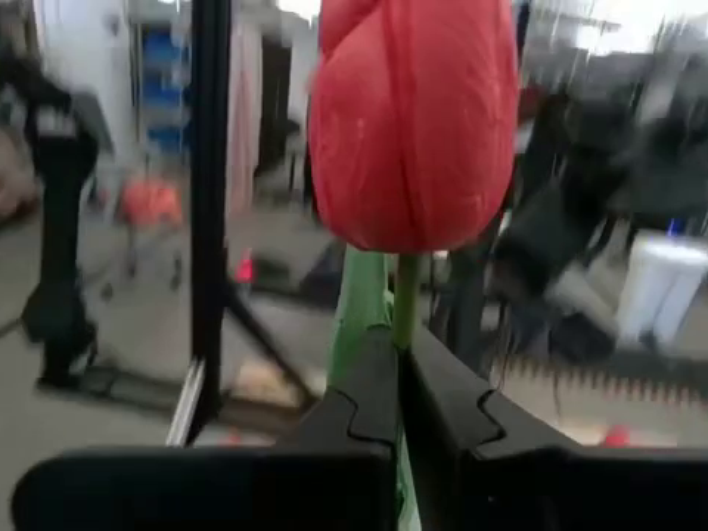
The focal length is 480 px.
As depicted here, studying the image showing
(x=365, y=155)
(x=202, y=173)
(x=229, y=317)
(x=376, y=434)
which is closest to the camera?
(x=376, y=434)

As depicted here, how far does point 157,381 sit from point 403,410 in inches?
31.49

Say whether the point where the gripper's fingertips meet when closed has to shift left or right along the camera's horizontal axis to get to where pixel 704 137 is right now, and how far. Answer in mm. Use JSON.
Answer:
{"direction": "right", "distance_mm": 233}

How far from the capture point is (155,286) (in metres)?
3.14

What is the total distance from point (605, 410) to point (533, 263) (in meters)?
2.46

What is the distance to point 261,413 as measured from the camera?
755mm

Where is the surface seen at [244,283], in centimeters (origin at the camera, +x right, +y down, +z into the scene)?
(-25.7, 4.3, 111.9)

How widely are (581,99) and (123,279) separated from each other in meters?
3.27

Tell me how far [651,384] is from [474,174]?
127.78 inches

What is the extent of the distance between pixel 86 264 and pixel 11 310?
73.2cm

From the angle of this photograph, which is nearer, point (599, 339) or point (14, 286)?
point (599, 339)

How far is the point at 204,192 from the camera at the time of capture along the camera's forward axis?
59.4 cm

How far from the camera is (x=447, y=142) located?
0.08m

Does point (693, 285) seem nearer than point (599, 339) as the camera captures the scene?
No

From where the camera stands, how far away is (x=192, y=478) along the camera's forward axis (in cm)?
3.4

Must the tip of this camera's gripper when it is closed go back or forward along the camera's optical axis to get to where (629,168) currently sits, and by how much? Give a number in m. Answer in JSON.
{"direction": "forward", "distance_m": 0.242}

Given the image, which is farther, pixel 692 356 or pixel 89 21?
pixel 89 21

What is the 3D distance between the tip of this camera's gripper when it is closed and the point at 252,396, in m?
0.74

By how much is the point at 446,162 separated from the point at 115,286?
337.5cm

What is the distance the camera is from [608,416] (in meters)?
2.37

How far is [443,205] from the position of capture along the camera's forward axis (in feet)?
0.27

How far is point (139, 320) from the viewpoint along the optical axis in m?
2.72

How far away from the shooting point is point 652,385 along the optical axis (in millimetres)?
2734

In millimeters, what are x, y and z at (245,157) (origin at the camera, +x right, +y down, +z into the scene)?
(-1158, -1158, 5106)

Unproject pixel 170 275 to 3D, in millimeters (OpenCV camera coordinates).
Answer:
(-1287, 67, 3334)

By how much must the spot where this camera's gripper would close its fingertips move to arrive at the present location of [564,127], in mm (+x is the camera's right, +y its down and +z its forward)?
(170, -138, 301)

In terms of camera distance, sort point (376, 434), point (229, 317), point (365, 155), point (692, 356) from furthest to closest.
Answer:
point (692, 356), point (229, 317), point (365, 155), point (376, 434)
